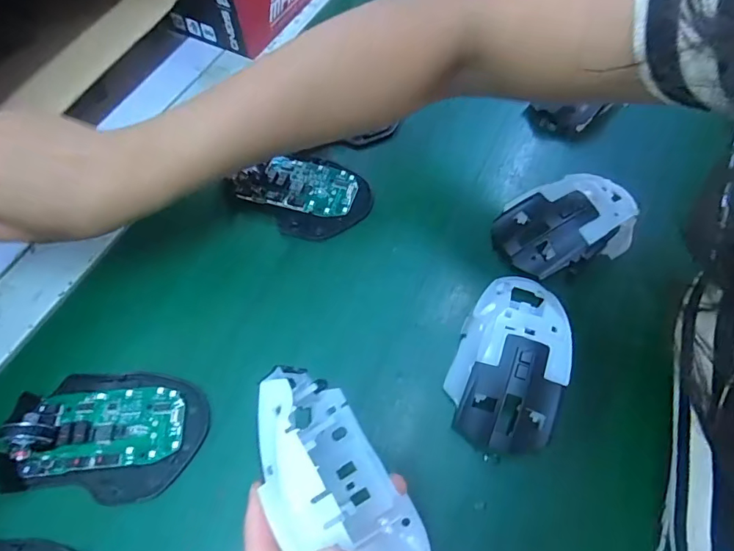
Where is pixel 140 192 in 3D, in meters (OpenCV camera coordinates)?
(-0.137, -0.050, 0.278)

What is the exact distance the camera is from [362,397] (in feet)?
1.044

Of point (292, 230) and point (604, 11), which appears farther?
point (292, 230)

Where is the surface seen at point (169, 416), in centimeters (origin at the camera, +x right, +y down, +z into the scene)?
(-12.1, 8.7, 27.9)

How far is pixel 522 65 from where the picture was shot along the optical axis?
275 mm

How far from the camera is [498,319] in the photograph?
283 mm

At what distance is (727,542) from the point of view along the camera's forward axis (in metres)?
0.185

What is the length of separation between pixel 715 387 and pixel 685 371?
0.013 m

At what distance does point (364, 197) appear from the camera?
1.187ft

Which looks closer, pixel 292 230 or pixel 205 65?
pixel 292 230

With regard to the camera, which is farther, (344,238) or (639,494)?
(344,238)

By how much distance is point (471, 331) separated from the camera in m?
0.291

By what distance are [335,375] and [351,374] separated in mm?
12

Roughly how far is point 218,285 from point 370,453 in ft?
0.615

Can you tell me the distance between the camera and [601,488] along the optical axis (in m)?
0.276

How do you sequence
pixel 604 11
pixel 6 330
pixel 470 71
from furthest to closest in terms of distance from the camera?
1. pixel 6 330
2. pixel 470 71
3. pixel 604 11

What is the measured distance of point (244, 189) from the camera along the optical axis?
35.4 cm

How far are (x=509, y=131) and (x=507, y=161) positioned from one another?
0.028m

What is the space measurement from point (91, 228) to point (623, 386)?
0.354 metres

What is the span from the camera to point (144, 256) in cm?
34.3

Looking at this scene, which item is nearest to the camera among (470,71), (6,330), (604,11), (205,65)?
(604,11)

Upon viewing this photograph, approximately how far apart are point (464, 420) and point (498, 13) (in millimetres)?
237

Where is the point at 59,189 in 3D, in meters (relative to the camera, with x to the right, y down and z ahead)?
(-0.174, -0.048, 0.260)
